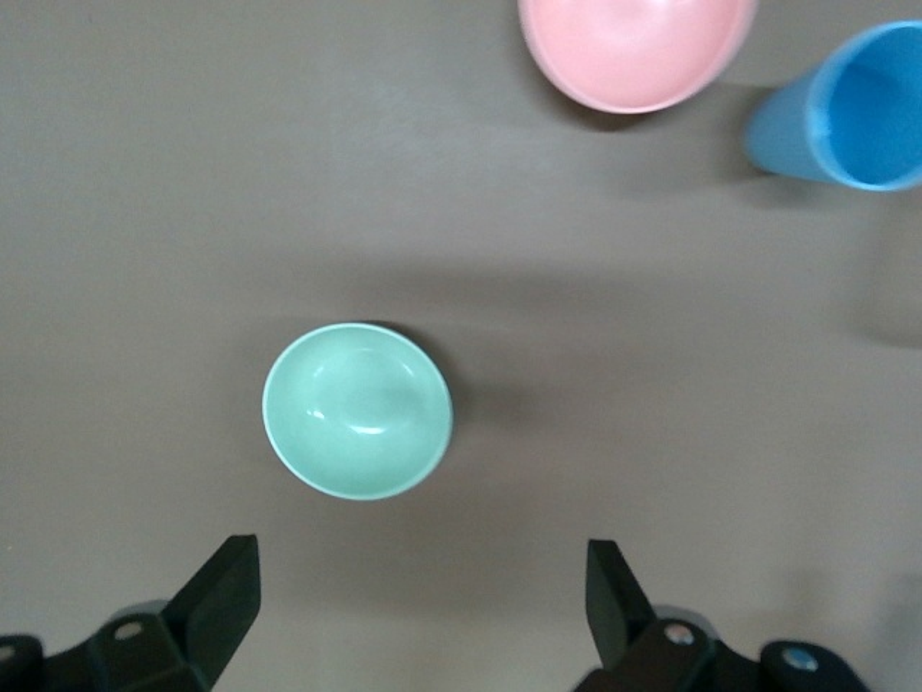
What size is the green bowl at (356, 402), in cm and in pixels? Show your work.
Physical size ≈ 13.7 cm
Edge pixels: (262, 411), (451, 411)
Size in pixels = 451 − 262 = 189 px
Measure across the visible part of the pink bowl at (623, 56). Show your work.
Physical size ≈ 11.9 cm
Edge pixels: (533, 56), (732, 56)
Size in pixels = 732 − 533 = 199 px
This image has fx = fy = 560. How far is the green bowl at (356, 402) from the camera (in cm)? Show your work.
Depth = focal length × physical size / size in pixels = 560 × 13.7 / 189 = 40.6 cm
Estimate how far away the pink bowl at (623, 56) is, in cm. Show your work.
Depth = focal length × physical size / size in pixels = 560 × 11.9 / 199 = 33.5 cm
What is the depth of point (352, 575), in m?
0.49
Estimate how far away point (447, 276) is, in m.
0.43
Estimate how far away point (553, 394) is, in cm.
44.9
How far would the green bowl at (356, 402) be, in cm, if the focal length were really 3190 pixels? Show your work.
Depth = focal length × physical size / size in pixels = 3190 × 13.7 / 189 = 231.2 cm
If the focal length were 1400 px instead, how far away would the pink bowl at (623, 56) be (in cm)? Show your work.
Depth = focal length × physical size / size in pixels = 1400 × 11.9 / 199 = 83.7 cm
